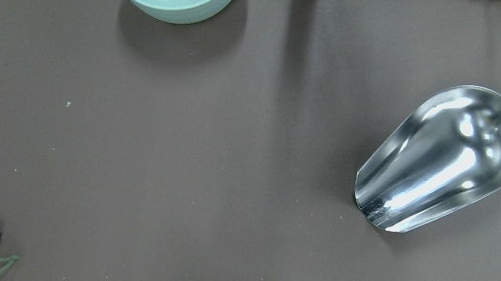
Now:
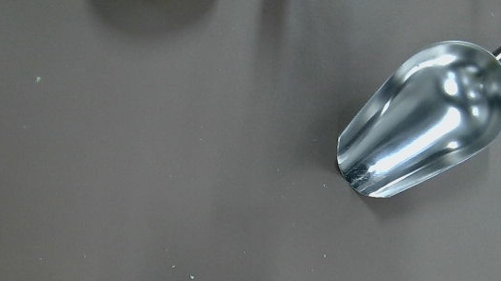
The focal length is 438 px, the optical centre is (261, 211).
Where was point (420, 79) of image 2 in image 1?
[437, 119]
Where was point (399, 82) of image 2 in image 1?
[417, 122]
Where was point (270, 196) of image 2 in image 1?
[288, 225]
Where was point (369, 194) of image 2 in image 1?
[385, 228]
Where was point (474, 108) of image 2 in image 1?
[489, 149]
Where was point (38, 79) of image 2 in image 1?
[68, 103]
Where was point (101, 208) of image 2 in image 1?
[125, 231]
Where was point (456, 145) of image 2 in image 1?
[471, 184]
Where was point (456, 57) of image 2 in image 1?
[472, 100]
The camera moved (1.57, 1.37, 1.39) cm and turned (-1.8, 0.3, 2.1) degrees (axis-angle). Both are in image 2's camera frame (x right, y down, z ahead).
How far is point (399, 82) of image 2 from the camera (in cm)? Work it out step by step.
Match in image 1: (417, 122)
Lens distortion: small
Without the rotation = (417, 122) rotated by (1.8, -0.3, -2.1) degrees = (412, 102)
Parallax in y = 102 − 82 = 20 px
Pixels from centre = 102 − 211 = -109 px
Depth = (focal length × move down − pixels from centre × move ahead) / parallax = (438 × 1.37 − (-109) × 1.39) / 20 = (600.06 − (-151.51)) / 20 = 751.57 / 20 = 37.6 cm
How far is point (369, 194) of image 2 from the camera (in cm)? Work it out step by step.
Match in image 1: (385, 228)
Lens distortion: small
Without the rotation = (385, 228) rotated by (1.8, -0.3, -2.1) degrees = (383, 210)
Parallax in y = 210 − 194 = 16 px
Pixels from centre = 210 − 211 = -1 px
Depth = (focal length × move down − pixels from centre × move ahead) / parallax = (438 × 1.37 − (-1) × 1.39) / 16 = (600.06 − (-1.39)) / 16 = 601.45 / 16 = 37.6 cm
